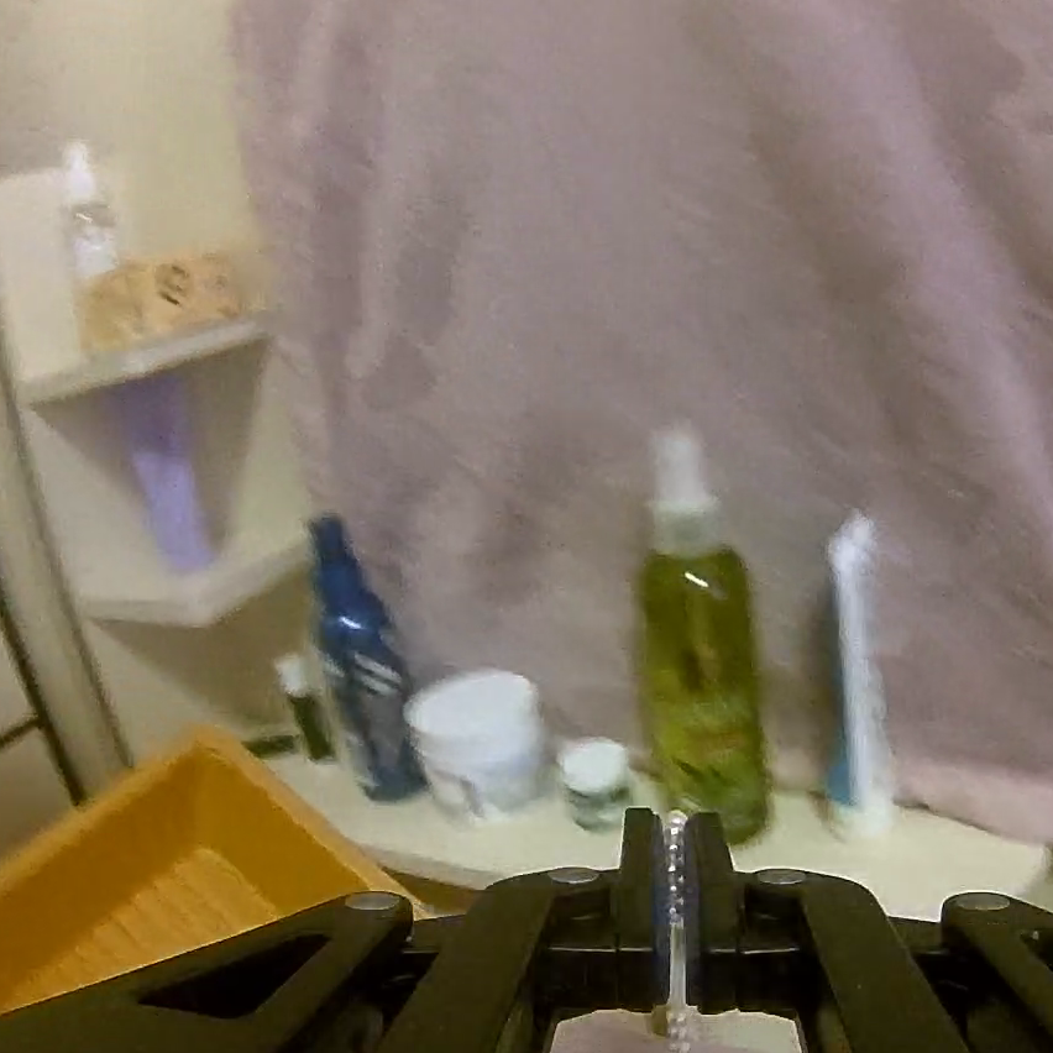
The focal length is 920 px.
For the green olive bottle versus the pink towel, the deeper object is the green olive bottle.
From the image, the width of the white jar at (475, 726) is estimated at 6 centimetres.
